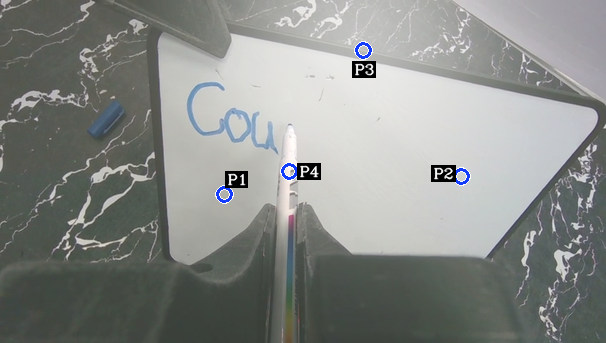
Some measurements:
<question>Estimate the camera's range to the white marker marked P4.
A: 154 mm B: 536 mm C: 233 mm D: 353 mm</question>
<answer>A: 154 mm</answer>
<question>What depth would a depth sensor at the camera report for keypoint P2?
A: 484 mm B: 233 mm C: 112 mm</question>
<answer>B: 233 mm</answer>
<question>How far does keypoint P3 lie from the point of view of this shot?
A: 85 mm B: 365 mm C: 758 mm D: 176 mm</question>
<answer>D: 176 mm</answer>
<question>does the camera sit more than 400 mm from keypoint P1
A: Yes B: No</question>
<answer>B: No</answer>
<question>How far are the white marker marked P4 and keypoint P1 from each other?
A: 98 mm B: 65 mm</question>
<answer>A: 98 mm</answer>
